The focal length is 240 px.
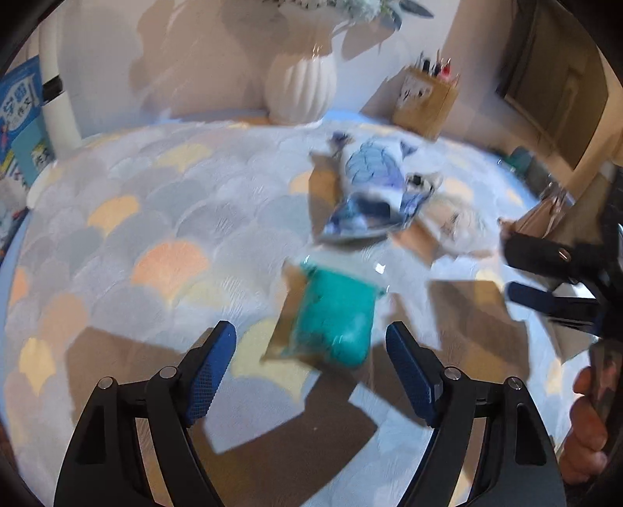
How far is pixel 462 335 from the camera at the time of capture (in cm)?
14.0

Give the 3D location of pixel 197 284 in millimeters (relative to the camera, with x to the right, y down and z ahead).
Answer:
(-67, 14, 132)

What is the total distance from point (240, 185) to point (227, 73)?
21.3 centimetres

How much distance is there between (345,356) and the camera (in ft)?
0.330

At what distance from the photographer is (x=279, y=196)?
0.603 ft

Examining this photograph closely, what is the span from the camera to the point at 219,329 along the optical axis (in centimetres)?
10.1

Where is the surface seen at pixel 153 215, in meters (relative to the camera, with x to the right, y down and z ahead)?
(-0.119, -0.035, 0.154)

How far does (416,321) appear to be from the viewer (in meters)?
0.142

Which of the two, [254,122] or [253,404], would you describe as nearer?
[253,404]

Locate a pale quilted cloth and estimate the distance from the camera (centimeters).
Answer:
[164, 218], 15.4 centimeters

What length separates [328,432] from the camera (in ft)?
0.323

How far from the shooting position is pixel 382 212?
0.474 ft

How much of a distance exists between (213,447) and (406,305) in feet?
0.467

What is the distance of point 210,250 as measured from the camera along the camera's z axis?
0.482 ft

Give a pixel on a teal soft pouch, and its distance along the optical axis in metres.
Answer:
(335, 316), 0.108 metres

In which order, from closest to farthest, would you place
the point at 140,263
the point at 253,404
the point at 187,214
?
the point at 253,404 → the point at 140,263 → the point at 187,214

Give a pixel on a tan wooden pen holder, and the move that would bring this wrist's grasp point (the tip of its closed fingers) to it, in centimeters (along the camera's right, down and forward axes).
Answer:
(425,101), offset (17.8, -27.7, 14.6)

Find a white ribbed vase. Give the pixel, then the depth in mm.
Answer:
(300, 90), 215 mm

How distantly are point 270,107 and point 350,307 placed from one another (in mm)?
260

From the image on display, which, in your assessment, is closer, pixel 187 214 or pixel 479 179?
pixel 187 214

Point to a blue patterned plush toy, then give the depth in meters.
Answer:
[370,191], 0.143 meters

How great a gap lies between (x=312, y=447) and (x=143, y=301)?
125 mm
